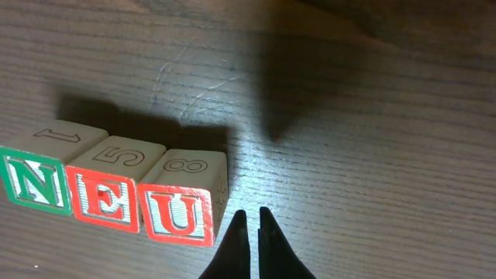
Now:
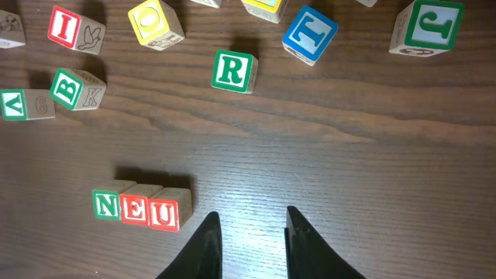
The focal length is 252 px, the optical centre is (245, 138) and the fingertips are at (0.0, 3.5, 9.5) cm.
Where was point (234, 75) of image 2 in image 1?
out of view
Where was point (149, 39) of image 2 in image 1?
out of view
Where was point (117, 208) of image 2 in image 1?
[62, 192]
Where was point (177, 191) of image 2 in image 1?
[201, 160]
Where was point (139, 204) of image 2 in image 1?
[117, 193]
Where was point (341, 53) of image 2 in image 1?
out of view
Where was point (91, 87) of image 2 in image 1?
out of view
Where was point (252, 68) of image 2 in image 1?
out of view
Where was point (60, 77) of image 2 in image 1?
out of view
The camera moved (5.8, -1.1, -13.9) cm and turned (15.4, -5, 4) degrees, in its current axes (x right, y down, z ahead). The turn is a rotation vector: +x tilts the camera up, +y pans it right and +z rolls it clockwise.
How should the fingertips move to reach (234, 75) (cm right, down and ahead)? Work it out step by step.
Same point in image 1: out of view, so can't triangulate
Depth by eye ≈ 19.7 cm
Right of the camera = (x − centre x) × depth ÷ focal length = (234 − 245) × 19.7 ÷ 252 = -0.9 cm
Down from the camera = (y − centre y) × depth ÷ focal length = (75 − 138) × 19.7 ÷ 252 = -4.9 cm
Offset = (right, down, depth) − fingertips = (-0.9, -4.9, 19.7) − (0.0, 3.5, 9.5) = (-0.9, -8.4, 10.2) cm
If I closed now, would that point be between the fingertips? no
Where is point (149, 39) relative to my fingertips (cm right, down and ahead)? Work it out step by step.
Same point in image 1: out of view, so can't triangulate
Depth by eye ≈ 20.6 cm
Right of the camera = (x − centre x) × depth ÷ focal length = (149 − 245) × 20.6 ÷ 252 = -7.8 cm
Down from the camera = (y − centre y) × depth ÷ focal length = (39 − 138) × 20.6 ÷ 252 = -8.1 cm
Offset = (right, down, depth) − fingertips = (-7.8, -8.1, 20.6) − (0.0, 3.5, 9.5) = (-7.8, -11.6, 11.1) cm
If I closed now, would that point be between the fingertips? no
